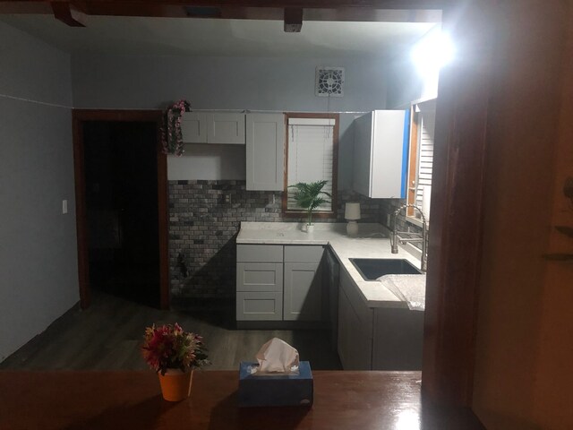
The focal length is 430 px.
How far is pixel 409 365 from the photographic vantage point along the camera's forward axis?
7.80 feet

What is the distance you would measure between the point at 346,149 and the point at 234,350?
224cm

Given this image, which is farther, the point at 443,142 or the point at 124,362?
the point at 124,362

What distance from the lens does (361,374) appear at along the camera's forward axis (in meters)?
1.29

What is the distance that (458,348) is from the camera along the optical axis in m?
1.10

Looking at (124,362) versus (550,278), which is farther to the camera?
(124,362)

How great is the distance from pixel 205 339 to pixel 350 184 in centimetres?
208

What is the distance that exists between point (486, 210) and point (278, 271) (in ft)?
9.82

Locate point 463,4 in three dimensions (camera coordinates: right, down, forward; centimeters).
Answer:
(42, -51, 103)

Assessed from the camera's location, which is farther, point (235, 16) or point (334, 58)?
point (334, 58)

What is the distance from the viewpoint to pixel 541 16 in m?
0.87

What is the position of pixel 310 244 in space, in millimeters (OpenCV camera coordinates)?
(215, 264, 3902)

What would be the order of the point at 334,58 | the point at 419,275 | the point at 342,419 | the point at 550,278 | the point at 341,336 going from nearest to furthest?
the point at 550,278
the point at 342,419
the point at 419,275
the point at 341,336
the point at 334,58

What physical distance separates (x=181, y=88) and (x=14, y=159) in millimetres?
1659

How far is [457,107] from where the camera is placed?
41.0 inches

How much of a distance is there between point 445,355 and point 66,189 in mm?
4020

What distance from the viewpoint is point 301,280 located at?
156 inches

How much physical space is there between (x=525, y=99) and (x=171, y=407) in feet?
3.65

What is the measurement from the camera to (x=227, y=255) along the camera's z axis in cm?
454

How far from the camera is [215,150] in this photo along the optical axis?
4.41 meters

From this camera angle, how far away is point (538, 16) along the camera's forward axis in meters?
0.88

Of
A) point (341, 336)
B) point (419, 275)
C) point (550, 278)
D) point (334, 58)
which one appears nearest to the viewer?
point (550, 278)

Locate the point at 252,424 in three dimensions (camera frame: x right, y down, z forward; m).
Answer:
(-0.08, 0.51, 1.05)
